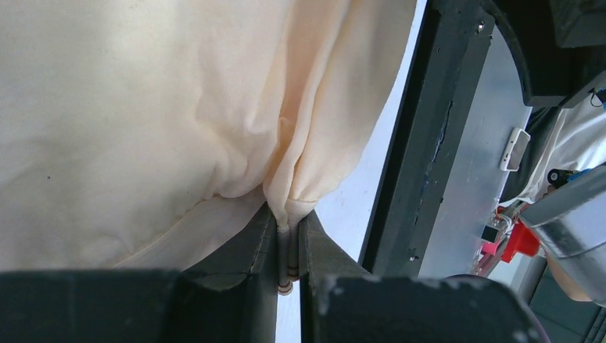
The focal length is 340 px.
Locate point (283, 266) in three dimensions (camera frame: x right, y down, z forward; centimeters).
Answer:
(-0.7, 3.5, 12.6)

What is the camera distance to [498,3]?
131 mm

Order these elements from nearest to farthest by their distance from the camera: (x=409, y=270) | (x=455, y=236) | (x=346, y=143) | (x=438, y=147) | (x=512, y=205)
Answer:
(x=346, y=143)
(x=438, y=147)
(x=409, y=270)
(x=455, y=236)
(x=512, y=205)

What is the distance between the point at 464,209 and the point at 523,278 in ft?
5.404

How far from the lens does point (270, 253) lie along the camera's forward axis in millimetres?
96

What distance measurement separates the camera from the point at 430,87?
283 millimetres

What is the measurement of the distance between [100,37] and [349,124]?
99mm

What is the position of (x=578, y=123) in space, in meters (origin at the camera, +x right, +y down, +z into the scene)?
(0.729, -0.126, 0.887)

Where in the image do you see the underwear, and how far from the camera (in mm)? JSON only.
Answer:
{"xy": [129, 98], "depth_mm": 111}

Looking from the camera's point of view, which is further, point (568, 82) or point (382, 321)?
point (568, 82)

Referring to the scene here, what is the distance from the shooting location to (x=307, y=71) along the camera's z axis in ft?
0.465

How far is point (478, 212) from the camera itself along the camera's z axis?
0.607m

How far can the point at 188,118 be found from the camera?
12.8cm

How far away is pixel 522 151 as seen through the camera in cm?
68.7

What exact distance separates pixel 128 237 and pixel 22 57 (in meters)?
0.066

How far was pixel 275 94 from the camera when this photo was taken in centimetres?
14.2

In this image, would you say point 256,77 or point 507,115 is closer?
point 256,77

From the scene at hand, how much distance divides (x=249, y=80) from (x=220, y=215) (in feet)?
0.199
